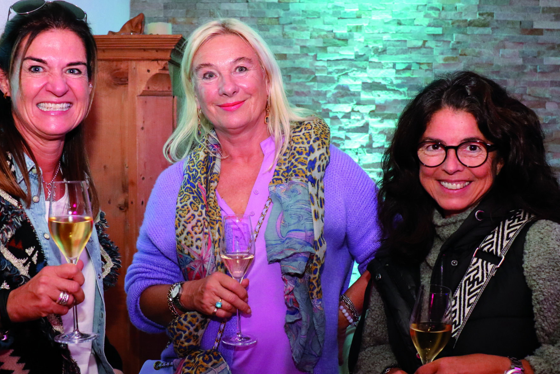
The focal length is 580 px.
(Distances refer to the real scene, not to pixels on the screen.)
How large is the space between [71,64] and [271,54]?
68cm

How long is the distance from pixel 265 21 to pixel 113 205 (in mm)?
2347

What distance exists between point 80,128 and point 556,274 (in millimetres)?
1294

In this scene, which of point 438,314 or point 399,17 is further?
point 399,17

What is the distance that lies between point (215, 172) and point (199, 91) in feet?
0.85

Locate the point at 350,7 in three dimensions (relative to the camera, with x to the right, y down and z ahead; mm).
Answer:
(544, -1390, 4625)

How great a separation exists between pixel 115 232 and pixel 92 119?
1.90ft

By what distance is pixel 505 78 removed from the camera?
15.5 feet

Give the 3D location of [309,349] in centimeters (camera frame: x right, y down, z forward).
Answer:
(8, 45, 161)

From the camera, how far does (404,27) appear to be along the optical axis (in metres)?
4.64

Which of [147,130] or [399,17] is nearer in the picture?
[147,130]

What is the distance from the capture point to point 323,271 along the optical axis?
174 centimetres

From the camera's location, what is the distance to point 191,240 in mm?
1700

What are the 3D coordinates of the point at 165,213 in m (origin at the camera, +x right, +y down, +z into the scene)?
(-0.36, 0.08, 1.81)

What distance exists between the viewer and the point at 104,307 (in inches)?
60.7

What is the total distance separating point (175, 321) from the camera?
1.66m

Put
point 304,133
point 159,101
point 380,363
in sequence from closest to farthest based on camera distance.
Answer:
1. point 380,363
2. point 304,133
3. point 159,101

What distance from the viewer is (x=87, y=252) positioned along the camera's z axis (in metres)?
1.55

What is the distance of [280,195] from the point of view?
167 cm

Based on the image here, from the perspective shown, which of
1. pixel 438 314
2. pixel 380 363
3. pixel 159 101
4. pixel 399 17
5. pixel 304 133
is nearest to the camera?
pixel 438 314

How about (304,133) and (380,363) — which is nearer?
(380,363)

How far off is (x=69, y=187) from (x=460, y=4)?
4.13 m

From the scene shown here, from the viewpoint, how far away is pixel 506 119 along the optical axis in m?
1.49
